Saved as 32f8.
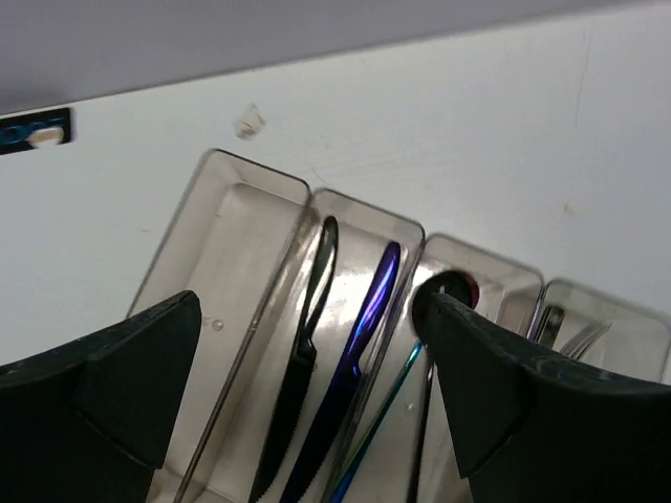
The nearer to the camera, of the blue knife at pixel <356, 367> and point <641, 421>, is point <641, 421>.
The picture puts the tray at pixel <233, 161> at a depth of 295 mm.
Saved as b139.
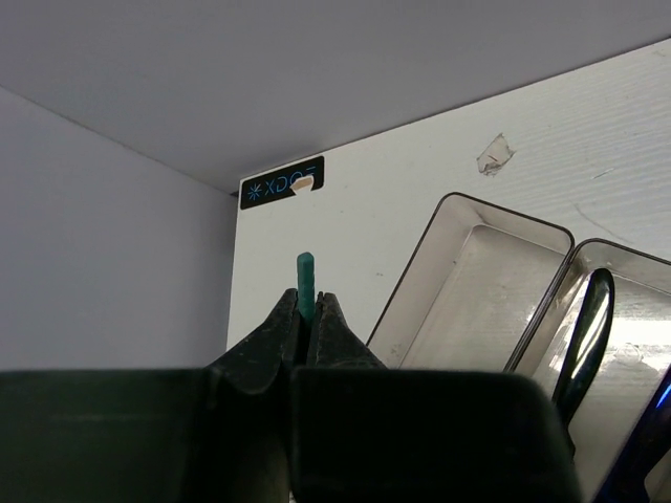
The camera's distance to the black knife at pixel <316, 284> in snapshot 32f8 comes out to 316 mm.
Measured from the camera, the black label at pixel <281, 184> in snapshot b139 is 420 mm away.
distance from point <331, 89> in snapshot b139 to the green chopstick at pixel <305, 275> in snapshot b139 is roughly 230 mm
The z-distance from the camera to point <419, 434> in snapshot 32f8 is 292 mm.
